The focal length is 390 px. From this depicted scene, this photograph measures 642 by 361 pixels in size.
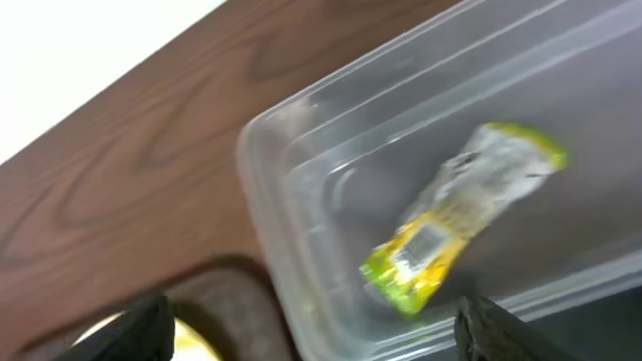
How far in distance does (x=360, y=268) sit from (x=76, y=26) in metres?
0.309

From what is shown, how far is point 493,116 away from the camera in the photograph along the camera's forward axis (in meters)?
0.260

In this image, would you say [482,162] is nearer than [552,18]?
Yes

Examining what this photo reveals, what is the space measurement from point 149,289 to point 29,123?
8.87 inches

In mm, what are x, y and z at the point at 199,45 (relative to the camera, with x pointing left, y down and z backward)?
(116, -129, -363)

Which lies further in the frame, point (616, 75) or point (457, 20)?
point (616, 75)

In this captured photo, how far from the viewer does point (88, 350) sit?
0.219ft

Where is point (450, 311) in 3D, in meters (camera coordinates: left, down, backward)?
(-0.080, 0.081, -0.238)

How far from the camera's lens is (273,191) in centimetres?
20.2

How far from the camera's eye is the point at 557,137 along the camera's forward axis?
24.6 cm

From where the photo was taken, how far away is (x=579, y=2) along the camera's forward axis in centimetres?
23.6

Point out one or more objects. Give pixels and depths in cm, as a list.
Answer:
- green-yellow wrapper (460,216): 21.3 cm

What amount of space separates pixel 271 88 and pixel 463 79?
0.155 metres

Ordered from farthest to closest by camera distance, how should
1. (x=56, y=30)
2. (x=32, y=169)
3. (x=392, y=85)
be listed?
(x=32, y=169)
(x=56, y=30)
(x=392, y=85)

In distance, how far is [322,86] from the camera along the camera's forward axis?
0.198 meters

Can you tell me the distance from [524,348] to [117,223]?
35.5 cm

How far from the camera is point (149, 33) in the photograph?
35.9 centimetres

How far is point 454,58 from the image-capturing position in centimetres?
22.5
